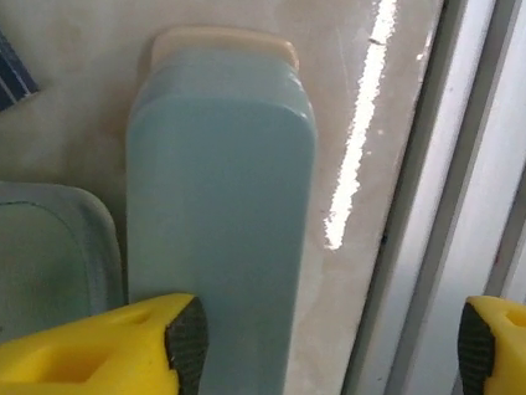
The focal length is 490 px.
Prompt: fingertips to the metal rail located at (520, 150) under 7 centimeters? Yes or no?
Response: No.

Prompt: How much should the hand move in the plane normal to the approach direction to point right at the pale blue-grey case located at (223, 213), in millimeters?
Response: Left 19 millimeters; up 21 millimeters.

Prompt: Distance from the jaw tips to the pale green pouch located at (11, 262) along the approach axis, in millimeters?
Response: Around 40 millimeters.

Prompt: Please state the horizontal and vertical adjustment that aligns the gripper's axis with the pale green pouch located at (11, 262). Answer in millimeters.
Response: Left 92 millimeters; down 21 millimeters.

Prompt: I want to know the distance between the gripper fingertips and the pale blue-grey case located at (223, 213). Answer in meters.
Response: Around 0.029 meters.

